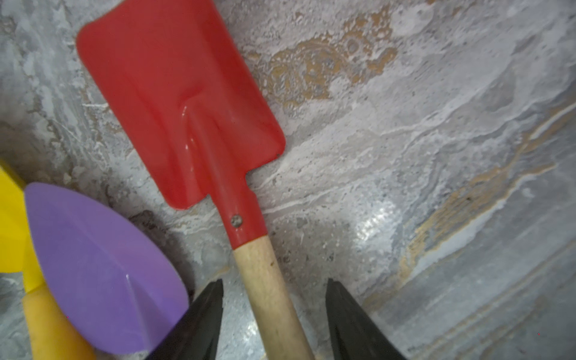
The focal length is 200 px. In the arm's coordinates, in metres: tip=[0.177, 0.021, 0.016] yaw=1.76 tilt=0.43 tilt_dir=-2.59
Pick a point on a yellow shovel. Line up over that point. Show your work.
Yellow shovel: pixel (57, 341)
Spot straight below the gripper: (277, 292)
Offset right in the picture ~ -0.122 m
Offset up in the picture ~ -0.037 m
Picture right, in the arm's axes = (cos(yaw), sin(yaw)) = (cos(1.76), sin(1.76)) = (-0.188, 0.982)
Picture up, in the arm's axes = (-sin(yaw), cos(yaw)) = (-0.982, -0.188)
Move = offset right * picture right + offset up * picture up = -0.122 * (-0.188, 0.982) + (-0.037) * (-0.982, -0.188) = (0.059, -0.113) m
Goal = tip + move = (0.177, 0.021) + (0.059, -0.113) = (0.236, -0.092) m
Length of the move = sqrt(0.059**2 + (-0.113)**2) = 0.127 m
Already lined up (within 0.02 m)? 0.127 >= 0.02, so no
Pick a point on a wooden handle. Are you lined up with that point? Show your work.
Wooden handle: pixel (285, 341)
Spot straight below the gripper: (277, 292)
Offset right in the picture ~ 0.006 m
Offset up in the picture ~ -0.008 m
Picture right, in the arm's axes = (cos(yaw), sin(yaw)) = (cos(1.76), sin(1.76)) = (-0.188, 0.982)
Picture up, in the arm's axes = (-sin(yaw), cos(yaw)) = (-0.982, -0.188)
Move = offset right * picture right + offset up * picture up = 0.006 * (-0.188, 0.982) + (-0.008) * (-0.982, -0.188) = (0.007, 0.007) m
Goal = tip + move = (0.177, 0.021) + (0.007, 0.007) = (0.184, 0.028) m
Length of the move = sqrt(0.007**2 + 0.007**2) = 0.010 m
Lined up (within 0.02 m)? 0.010 < 0.02, so yes
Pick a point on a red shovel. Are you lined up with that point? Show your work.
Red shovel: pixel (163, 60)
Spot straight below the gripper: (277, 292)
Offset right in the picture ~ -0.053 m
Offset up in the picture ~ 0.100 m
Picture right, in the arm's axes = (cos(yaw), sin(yaw)) = (cos(1.76), sin(1.76)) = (-0.188, 0.982)
Picture up, in the arm's axes = (-sin(yaw), cos(yaw)) = (-0.982, -0.188)
Move = offset right * picture right + offset up * picture up = -0.053 * (-0.188, 0.982) + 0.100 * (-0.982, -0.188) = (-0.088, -0.071) m
Goal = tip + move = (0.177, 0.021) + (-0.088, -0.071) = (0.089, -0.050) m
Length of the move = sqrt((-0.088)**2 + (-0.071)**2) = 0.113 m
Lined up (within 0.02 m)? 0.113 >= 0.02, so no
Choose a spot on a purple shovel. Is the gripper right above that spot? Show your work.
Purple shovel: pixel (112, 280)
Spot straight below the gripper: (277, 292)
Offset right in the picture ~ -0.093 m
Offset up in the picture ~ -0.006 m (measured in the arm's xy plane; from this camera angle, the point appears above the landing spot)
Picture right, in the arm's axes = (cos(yaw), sin(yaw)) = (cos(1.76), sin(1.76)) = (-0.188, 0.982)
Picture up, in the arm's axes = (-sin(yaw), cos(yaw)) = (-0.982, -0.188)
Move = offset right * picture right + offset up * picture up = -0.093 * (-0.188, 0.982) + (-0.006) * (-0.982, -0.188) = (0.023, -0.090) m
Goal = tip + move = (0.177, 0.021) + (0.023, -0.090) = (0.200, -0.069) m
Length of the move = sqrt(0.023**2 + (-0.090)**2) = 0.093 m
Lined up (within 0.02 m)? 0.093 >= 0.02, so no
